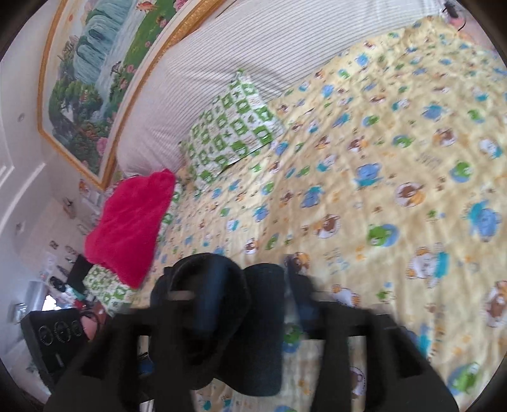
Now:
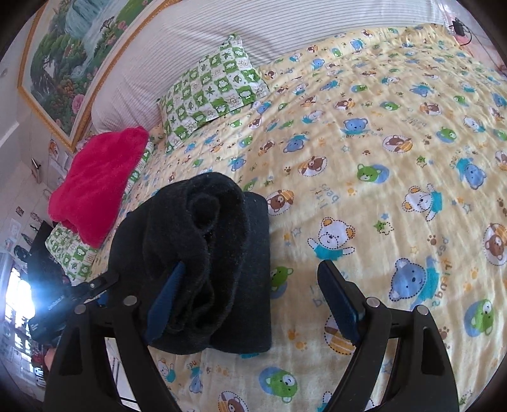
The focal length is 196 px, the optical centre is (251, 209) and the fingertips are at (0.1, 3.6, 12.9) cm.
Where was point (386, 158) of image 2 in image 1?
[397, 216]
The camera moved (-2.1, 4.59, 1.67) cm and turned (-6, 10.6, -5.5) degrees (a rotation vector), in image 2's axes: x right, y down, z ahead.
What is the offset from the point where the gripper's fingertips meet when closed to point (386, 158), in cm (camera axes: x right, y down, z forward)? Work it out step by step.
In image 1: (397, 216)
Lens distortion: too large to triangulate
Depth by eye ≈ 14.0 cm
Right of the camera ≈ 12.0 cm
Down from the camera ≈ -4.5 cm
Offset = (right, down, depth) - fingertips = (12.0, -4.5, 14.0) - (0.1, 3.6, 12.9) = (11.9, -8.1, 1.1) cm
Would the fingertips close on that exact spot? no
